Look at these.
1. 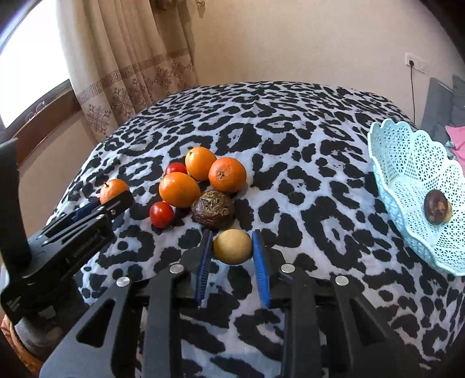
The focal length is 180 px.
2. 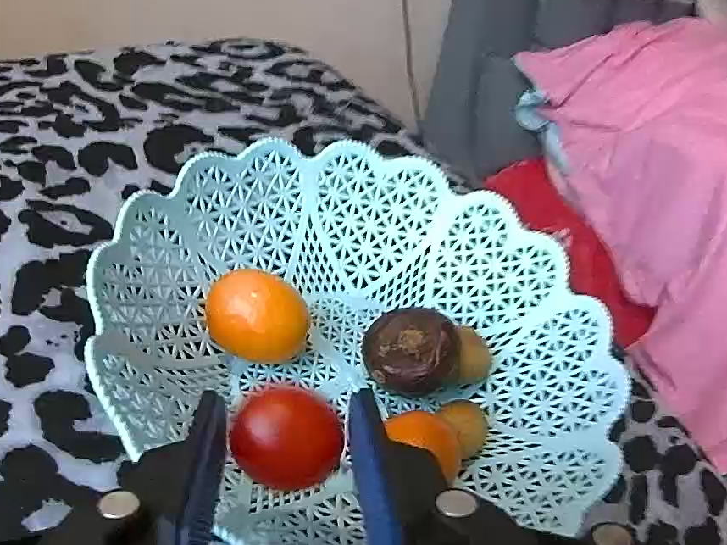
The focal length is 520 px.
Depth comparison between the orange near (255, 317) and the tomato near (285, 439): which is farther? Looking at the orange near (255, 317) and the tomato near (285, 439), the one further back is the orange.
